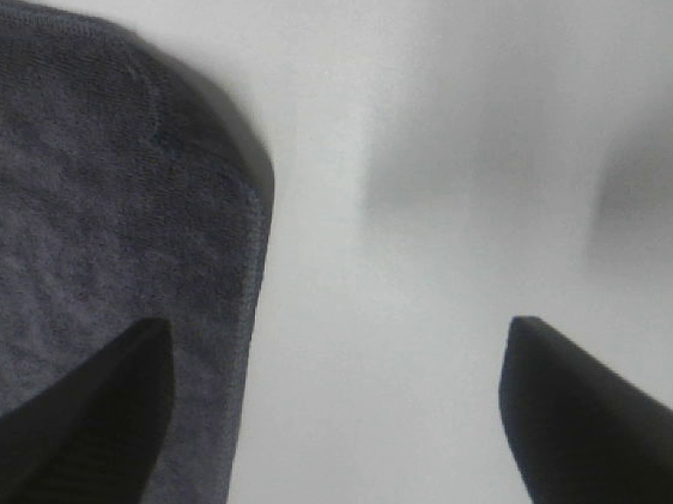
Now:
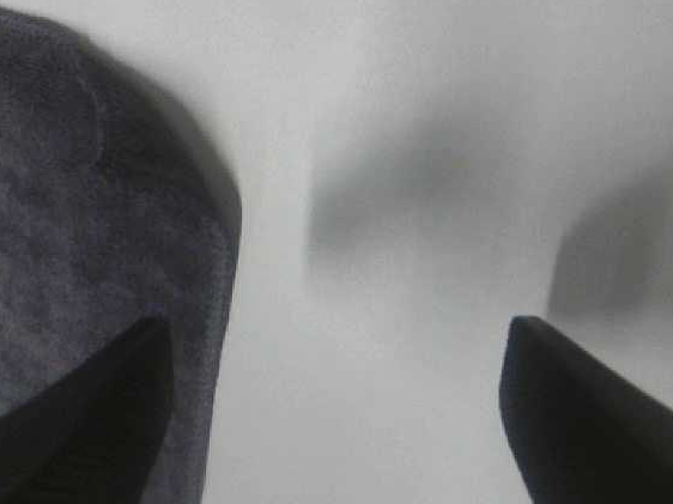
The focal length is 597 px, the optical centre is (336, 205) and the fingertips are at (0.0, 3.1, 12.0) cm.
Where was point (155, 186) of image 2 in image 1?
[203, 156]
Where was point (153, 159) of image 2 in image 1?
[200, 134]
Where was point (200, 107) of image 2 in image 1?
[238, 92]
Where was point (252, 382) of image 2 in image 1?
[284, 336]
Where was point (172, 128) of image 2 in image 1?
[213, 110]
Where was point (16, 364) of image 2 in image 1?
[63, 332]
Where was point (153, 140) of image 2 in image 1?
[199, 118]
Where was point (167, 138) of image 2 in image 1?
[210, 117]
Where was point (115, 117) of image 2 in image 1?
[167, 99]
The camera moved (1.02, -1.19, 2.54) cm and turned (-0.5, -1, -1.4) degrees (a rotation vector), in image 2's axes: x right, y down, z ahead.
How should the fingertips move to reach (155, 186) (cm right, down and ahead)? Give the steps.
In image 1: (203, 156)
Lens distortion: small
Corrected for the turn = (203, 156) rotated by (0.5, 1, 1.4) degrees = (215, 148)
Shift in x = 215 − 155 = 60 px
Pixels from centre = 215 − 336 = -121 px
Depth = (focal length × move right − pixels from centre × move ahead) ÷ shift = (597 × 1.02 − (-121) × 2.54) ÷ 60 = (608.94 − (-307.34)) ÷ 60 = 916.28 ÷ 60 = 15.3 cm
Right of the camera = (x − centre x) × depth ÷ focal length = (155 − 336) × 15.3 ÷ 597 = -4.6 cm
Down from the camera = (y − centre y) × depth ÷ focal length = (186 − 205) × 15.3 ÷ 597 = -0.5 cm
Offset = (right, down, depth) − fingertips = (-4.6, -0.5, 15.3) − (0.0, 3.1, 12.0) = (-4.6, -3.6, 3.3) cm
Is that point where the fingertips would close? no
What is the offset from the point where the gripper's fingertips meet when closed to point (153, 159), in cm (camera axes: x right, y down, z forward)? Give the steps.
In image 1: (200, 134)
Lens distortion: small
Corrected for the turn = (200, 134) rotated by (0.5, 1, 1.4) degrees = (213, 126)
Shift in x = 213 − 153 = 60 px
Pixels from centre = 213 − 336 = -123 px
Depth = (focal length × move right − pixels from centre × move ahead) ÷ shift = (597 × 1.02 − (-123) × 2.54) ÷ 60 = (608.94 − (-312.42)) ÷ 60 = 921.36 ÷ 60 = 15.4 cm
Right of the camera = (x − centre x) × depth ÷ focal length = (153 − 336) × 15.4 ÷ 597 = -4.7 cm
Down from the camera = (y − centre y) × depth ÷ focal length = (159 − 205) × 15.4 ÷ 597 = -1.2 cm
Offset = (right, down, depth) − fingertips = (-4.7, -1.2, 15.4) − (0.0, 3.1, 12.0) = (-4.7, -4.3, 3.4) cm
Is that point where the fingertips would close? no
